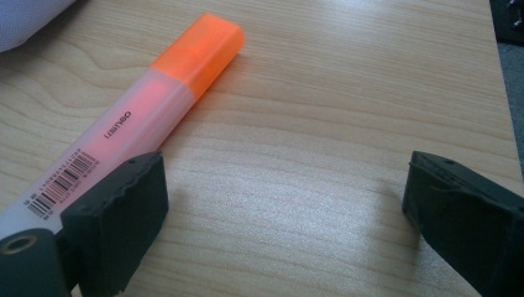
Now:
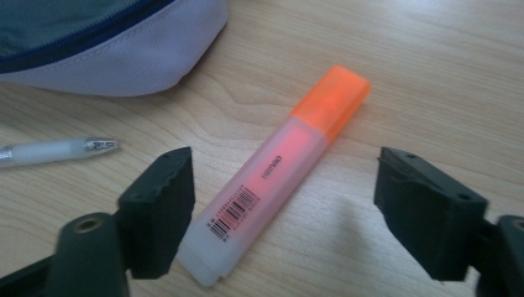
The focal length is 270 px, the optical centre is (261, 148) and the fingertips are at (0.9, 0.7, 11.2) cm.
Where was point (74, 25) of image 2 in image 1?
out of view
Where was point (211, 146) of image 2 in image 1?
[64, 118]
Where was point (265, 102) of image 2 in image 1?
[134, 65]
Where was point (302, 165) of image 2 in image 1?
[159, 120]
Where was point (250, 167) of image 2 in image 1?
[92, 129]
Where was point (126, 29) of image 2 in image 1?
out of view
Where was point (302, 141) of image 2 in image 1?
[158, 93]
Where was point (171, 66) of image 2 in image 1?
out of view
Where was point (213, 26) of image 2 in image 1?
out of view
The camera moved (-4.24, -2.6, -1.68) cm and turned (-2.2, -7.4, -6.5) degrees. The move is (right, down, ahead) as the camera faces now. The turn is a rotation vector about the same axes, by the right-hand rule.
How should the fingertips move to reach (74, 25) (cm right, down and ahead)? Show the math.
Match in image 1: out of view, so can't triangulate
Depth by eye ≈ 18.1 cm
Right of the camera ≈ -12.7 cm
Down from the camera ≈ -8.3 cm
Offset = (right, down, depth) - fingertips = (-12.7, -8.3, 18.1) - (0.9, 0.7, 11.2) = (-13.6, -9.0, 6.9) cm
Between the fingers? no
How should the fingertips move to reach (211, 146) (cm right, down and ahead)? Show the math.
Match in image 1: (64, 118)
Lens distortion: small
Without the rotation = (64, 118) rotated by (2.2, 7.4, 6.5) degrees = (117, 92)
Shift in x = 117 - 211 = -94 px
Pixels from centre = 117 - 261 = -144 px
Depth = (focal length × move right - pixels from centre × move ahead) / shift = (270 × (-4.24) - (-144) × (-1.68)) / (-94) = (-1144.8 - 241.92) / (-94) = -1386.72 / (-94) = 14.8 cm
Right of the camera = (x - centre x) × depth / focal length = (211 - 261) × 14.8 / 270 = -2.7 cm
Down from the camera = (y - centre y) × depth / focal length = (146 - 148) × 14.8 / 270 = -0.1 cm
Offset = (right, down, depth) - fingertips = (-2.7, -0.1, 14.8) - (0.9, 0.7, 11.2) = (-3.6, -0.8, 3.6) cm
Between the fingers? no
